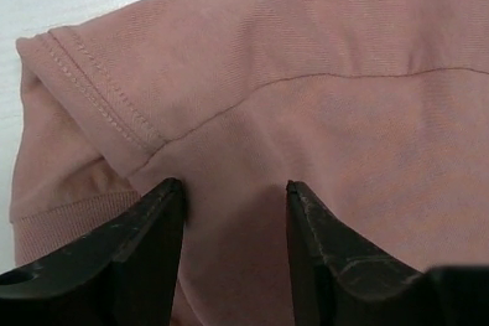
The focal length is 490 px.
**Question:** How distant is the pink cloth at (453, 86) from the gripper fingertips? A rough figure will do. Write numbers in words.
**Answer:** nine centimetres

